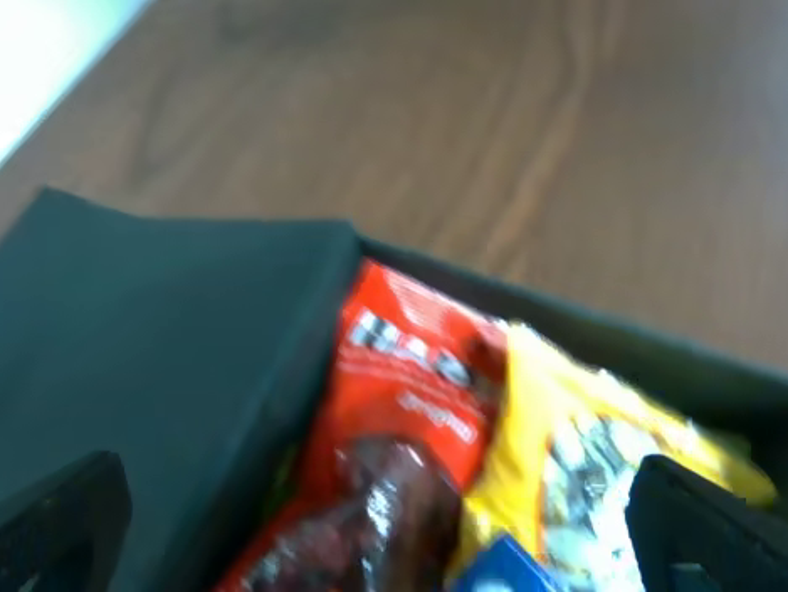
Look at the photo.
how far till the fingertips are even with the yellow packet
7.9 cm
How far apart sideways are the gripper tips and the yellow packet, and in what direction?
7.3 cm to the right
